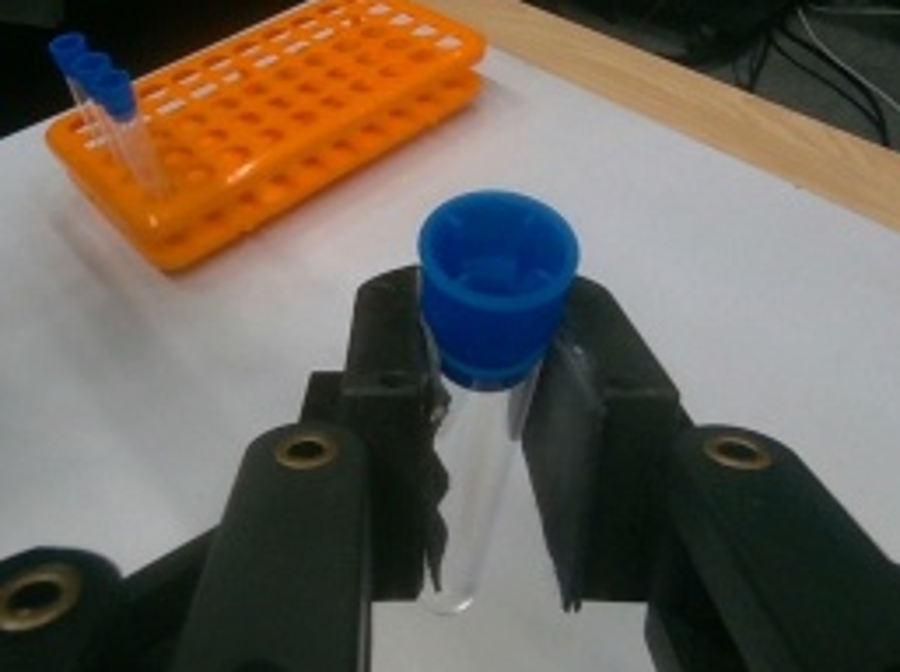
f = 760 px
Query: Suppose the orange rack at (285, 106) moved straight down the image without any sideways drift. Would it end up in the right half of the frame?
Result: No
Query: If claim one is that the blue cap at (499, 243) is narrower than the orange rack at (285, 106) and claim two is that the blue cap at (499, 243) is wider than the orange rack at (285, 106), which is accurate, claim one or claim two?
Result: Claim one
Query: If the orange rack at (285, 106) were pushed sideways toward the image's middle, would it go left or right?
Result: Right
